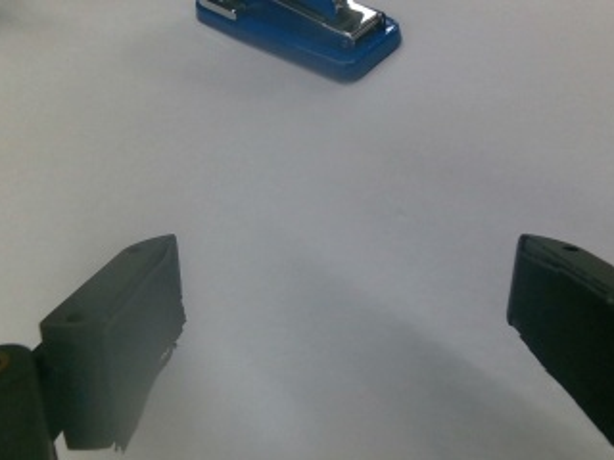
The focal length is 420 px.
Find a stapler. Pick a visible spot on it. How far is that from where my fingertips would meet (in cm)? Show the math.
Where the fingertips would meet: at (339, 254), depth ≈ 11.2 cm
Stapler: at (332, 35), depth ≈ 21.0 cm
Ahead = object depth - fingertip depth = 21.0 - 11.2 = 9.8 cm
Right of the fingertips ≈ 0.5 cm
Down from the fingertips ≈ -10.5 cm
Straight-line distance = sqrt(ahead^2 + right^2 + down^2) = sqrt(9.8^2 + 0.5^2 + (-10.5)^2) = 14.4 cm
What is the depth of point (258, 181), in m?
0.186
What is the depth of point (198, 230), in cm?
17.5
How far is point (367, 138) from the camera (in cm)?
19.1
